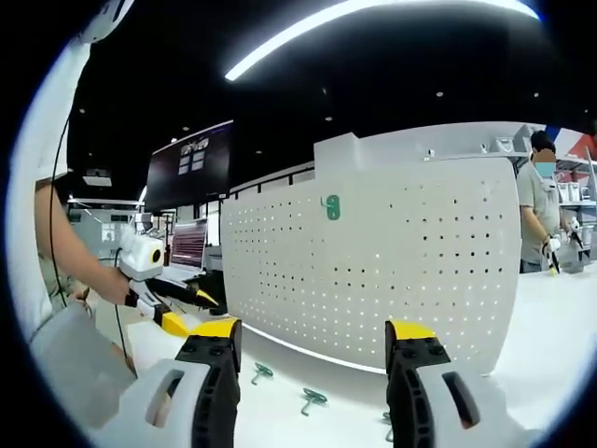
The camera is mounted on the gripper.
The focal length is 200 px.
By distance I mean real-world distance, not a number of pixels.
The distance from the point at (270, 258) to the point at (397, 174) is 32.1 cm.
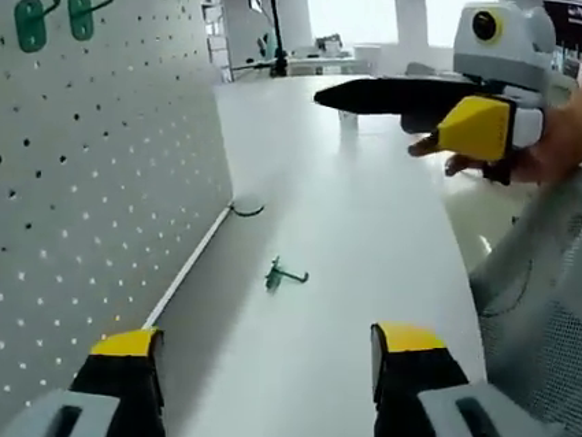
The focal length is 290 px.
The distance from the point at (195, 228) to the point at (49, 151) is 23.7 cm.
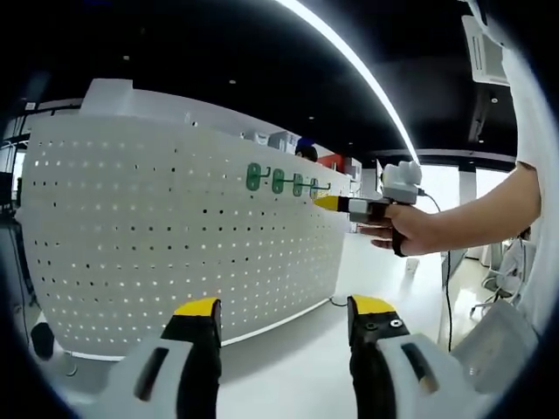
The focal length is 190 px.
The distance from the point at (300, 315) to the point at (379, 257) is 81.7 cm.
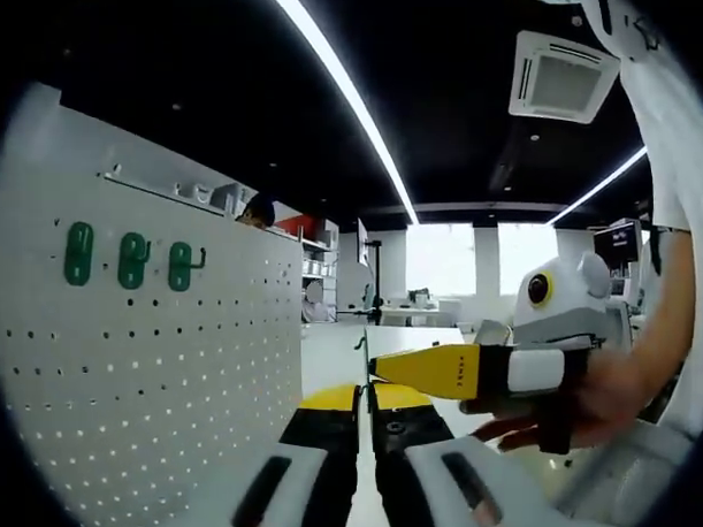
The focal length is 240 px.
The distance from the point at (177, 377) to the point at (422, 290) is 418.9 cm.
